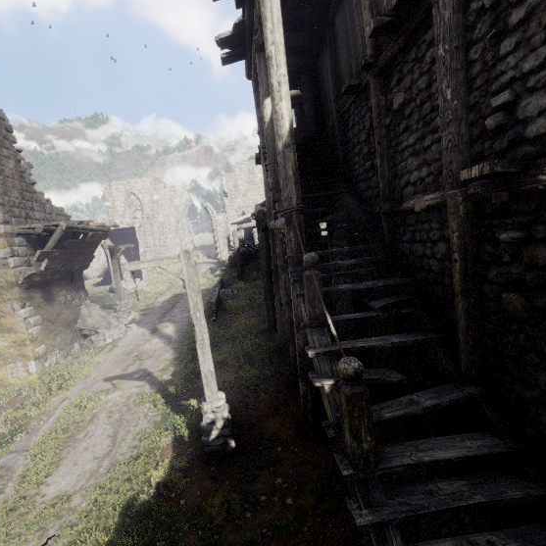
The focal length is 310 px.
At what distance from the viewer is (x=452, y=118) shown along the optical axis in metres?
4.15

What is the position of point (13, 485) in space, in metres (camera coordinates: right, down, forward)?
(-5.88, 4.81, 7.26)

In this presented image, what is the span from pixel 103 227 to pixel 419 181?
16557 mm

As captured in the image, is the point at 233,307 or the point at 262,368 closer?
the point at 262,368

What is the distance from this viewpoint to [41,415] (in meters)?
10.2

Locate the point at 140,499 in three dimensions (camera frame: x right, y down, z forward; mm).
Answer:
(-2593, 4432, 6290)

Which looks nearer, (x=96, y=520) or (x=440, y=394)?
(x=440, y=394)

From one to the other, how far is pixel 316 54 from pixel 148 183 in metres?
29.6

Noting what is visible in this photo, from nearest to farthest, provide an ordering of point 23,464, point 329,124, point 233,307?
point 23,464 → point 329,124 → point 233,307

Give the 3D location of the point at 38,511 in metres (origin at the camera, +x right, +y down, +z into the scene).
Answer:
(-4.63, 4.70, 6.35)

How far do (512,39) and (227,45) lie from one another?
8.14 meters

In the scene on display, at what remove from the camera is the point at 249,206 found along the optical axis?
36907 millimetres

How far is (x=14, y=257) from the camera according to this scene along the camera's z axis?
1254 cm

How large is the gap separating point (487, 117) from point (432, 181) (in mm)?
1283

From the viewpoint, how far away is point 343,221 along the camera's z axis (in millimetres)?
9896

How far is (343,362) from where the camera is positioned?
370 cm

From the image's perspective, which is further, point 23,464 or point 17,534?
point 23,464

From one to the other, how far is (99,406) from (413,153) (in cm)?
1116

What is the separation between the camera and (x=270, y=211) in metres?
11.2

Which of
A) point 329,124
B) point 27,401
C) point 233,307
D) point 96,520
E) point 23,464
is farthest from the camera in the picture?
point 233,307

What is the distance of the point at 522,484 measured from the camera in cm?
368

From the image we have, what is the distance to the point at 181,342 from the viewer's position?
14.8 metres

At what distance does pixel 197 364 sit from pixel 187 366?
50cm
